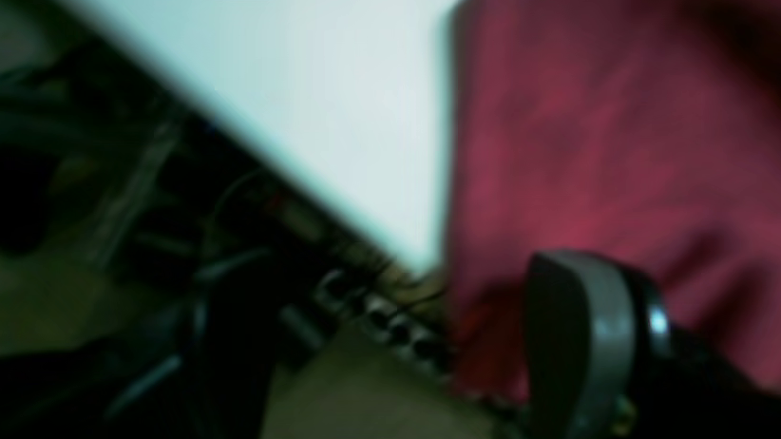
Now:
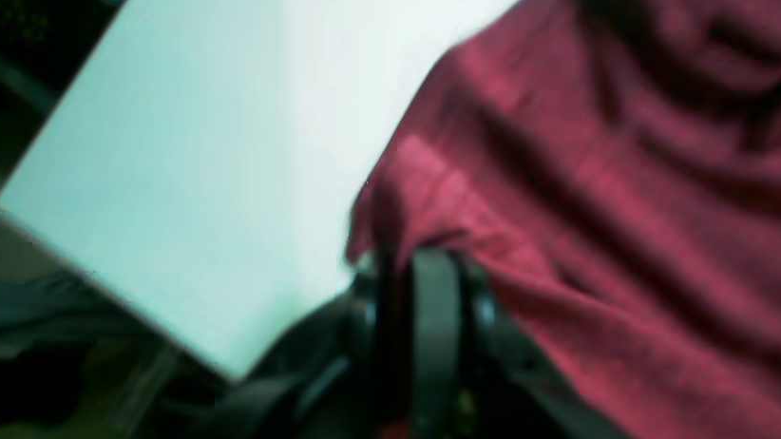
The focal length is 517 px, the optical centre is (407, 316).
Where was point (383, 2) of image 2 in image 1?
out of view
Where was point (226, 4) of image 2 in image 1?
out of view
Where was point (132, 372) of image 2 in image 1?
[102, 198]
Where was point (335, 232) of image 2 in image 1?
out of view
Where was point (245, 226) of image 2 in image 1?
out of view
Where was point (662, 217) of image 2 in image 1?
out of view
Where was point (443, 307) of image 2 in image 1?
moved
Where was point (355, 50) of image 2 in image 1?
out of view
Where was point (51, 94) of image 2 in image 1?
out of view
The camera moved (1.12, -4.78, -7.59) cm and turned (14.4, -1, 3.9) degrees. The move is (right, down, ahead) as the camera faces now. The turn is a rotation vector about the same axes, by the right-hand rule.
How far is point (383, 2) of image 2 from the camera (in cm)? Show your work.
In image 1: out of view, so can't triangulate
Estimated depth ≈ 22.5 cm
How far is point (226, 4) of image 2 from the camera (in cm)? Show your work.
In image 1: out of view, so can't triangulate
Estimated depth ≈ 23.2 cm
